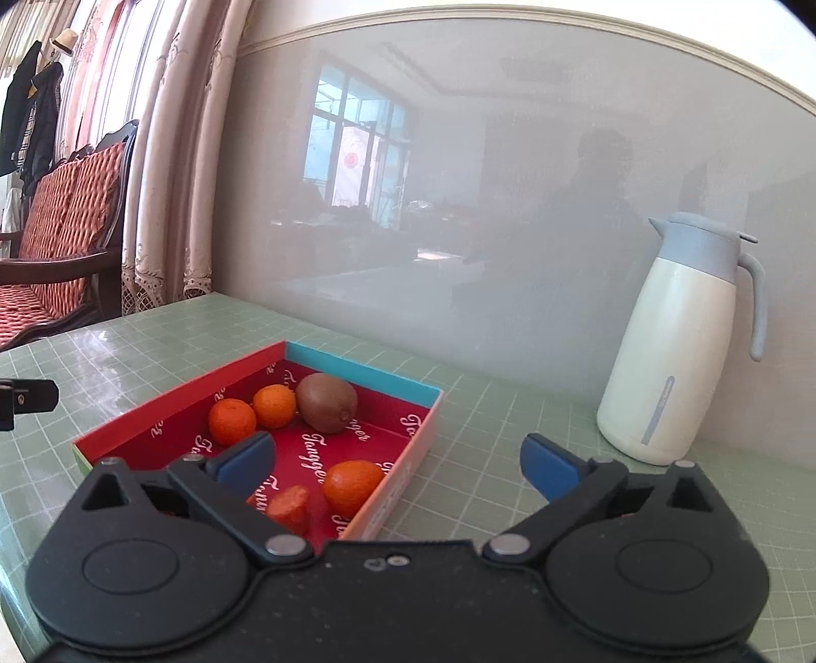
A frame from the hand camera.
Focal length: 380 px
[request] Putting the pale blue lid and the brown kiwi in a lunchbox without changing their sideways order in the image, on which side does the brown kiwi end up: left or right?
[reply] left
[request] If the robot grabbed the brown kiwi when it meant to grab the pale blue lid, did it err to the right or left?
[reply] left
